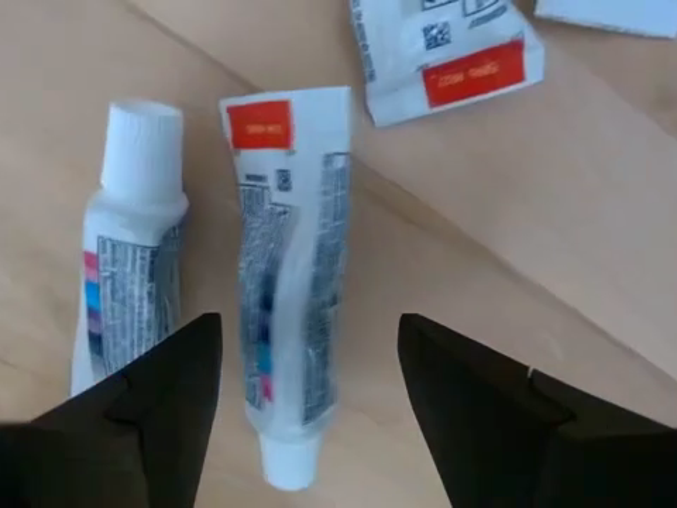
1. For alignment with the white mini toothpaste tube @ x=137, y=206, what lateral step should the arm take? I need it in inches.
left 1.5 in
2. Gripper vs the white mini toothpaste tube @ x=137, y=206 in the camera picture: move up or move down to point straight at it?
up
